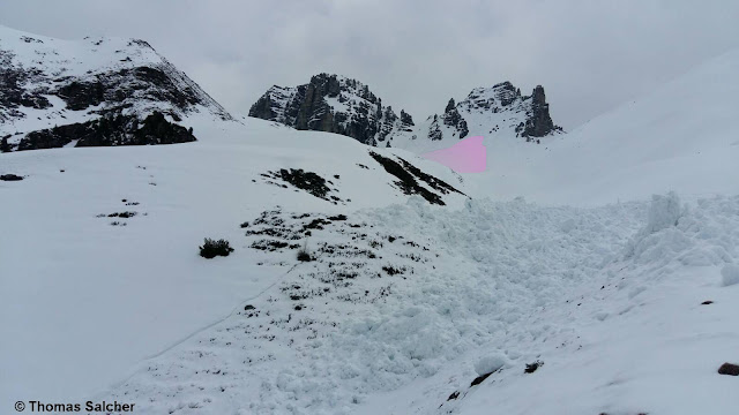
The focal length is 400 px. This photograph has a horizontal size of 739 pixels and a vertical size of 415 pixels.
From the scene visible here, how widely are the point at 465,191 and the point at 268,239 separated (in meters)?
44.5

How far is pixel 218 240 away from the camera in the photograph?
49.2ft

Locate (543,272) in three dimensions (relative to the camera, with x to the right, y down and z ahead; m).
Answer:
(6.20, 2.33, 14.40)

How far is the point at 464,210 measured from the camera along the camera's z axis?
2120 centimetres

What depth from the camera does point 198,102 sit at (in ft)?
261

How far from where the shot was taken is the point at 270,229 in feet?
55.0

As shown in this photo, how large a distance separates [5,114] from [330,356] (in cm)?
7224

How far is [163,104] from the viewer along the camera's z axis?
66750 mm

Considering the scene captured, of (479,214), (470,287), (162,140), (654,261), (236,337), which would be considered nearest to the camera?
(654,261)

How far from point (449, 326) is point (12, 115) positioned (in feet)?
242

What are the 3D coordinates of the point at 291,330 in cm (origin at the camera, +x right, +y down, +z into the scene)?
(-211, 334, 1095)

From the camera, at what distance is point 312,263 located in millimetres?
14461

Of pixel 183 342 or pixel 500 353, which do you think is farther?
pixel 183 342

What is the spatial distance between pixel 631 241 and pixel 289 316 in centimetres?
958

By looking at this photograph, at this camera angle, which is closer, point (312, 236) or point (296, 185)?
point (312, 236)

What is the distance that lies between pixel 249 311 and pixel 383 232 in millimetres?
7686

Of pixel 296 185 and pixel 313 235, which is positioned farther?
pixel 296 185

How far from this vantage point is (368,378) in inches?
369

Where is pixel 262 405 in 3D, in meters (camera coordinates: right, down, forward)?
(-2.21, 4.09, 8.34)

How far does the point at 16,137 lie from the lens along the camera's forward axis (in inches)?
2047

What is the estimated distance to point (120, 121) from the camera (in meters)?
57.4

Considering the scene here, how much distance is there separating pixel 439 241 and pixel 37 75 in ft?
286

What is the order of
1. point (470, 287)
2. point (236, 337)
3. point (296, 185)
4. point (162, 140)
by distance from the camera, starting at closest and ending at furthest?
point (236, 337)
point (470, 287)
point (296, 185)
point (162, 140)
